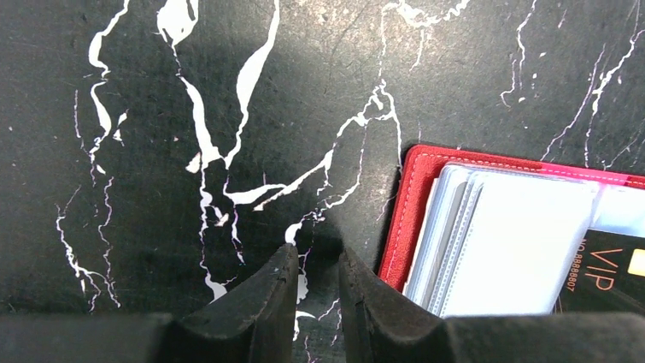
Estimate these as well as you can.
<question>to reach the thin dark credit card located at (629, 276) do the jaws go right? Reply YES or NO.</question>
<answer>YES</answer>
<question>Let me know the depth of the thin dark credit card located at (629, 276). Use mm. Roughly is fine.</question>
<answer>148</answer>
